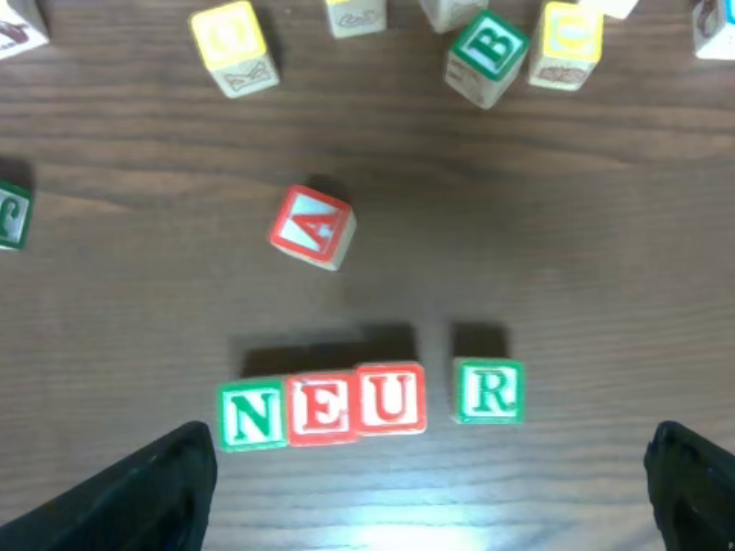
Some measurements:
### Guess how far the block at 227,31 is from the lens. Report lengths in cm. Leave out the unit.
23.6

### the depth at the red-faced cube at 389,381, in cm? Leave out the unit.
22.3

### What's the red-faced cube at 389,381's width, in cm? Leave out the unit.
2.9

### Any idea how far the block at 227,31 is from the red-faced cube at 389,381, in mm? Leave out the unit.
183

